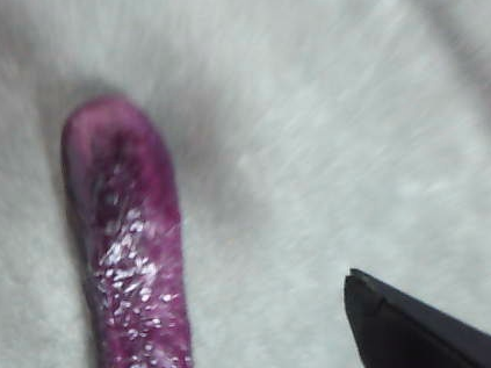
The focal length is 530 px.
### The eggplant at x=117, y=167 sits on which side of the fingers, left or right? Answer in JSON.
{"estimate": "left"}

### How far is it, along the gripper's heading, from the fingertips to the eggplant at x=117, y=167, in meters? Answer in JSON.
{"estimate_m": 0.065}

